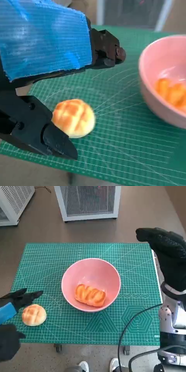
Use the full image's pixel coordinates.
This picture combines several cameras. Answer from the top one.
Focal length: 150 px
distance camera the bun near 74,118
10.3in
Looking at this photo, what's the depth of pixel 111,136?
11.2in
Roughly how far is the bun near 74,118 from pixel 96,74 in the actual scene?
5.8in
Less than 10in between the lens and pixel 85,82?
no
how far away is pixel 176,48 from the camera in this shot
12.2in
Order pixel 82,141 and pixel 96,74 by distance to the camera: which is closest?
pixel 82,141
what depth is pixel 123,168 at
9.9in
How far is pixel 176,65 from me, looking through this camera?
13.1in
